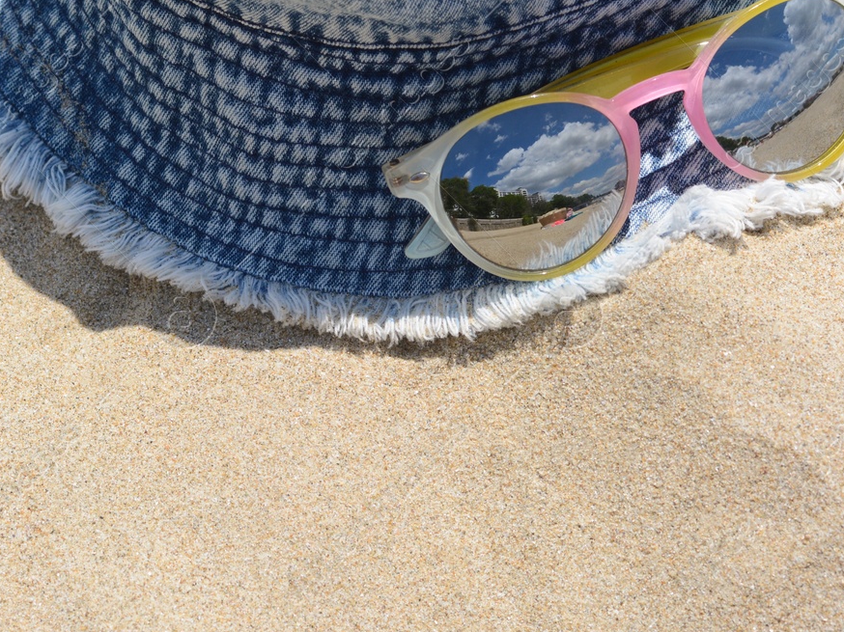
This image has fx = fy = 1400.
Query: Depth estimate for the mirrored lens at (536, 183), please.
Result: 37.1cm.
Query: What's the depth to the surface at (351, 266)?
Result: 38.9cm or so.
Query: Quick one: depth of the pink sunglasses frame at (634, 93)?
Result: 36.8cm.
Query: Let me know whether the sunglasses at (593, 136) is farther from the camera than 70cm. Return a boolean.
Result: False
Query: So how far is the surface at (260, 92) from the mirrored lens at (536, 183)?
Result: That's roughly 7.7cm.
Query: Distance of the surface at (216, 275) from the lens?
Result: Close to 39.0cm.
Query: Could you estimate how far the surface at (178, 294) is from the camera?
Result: 39.7cm.
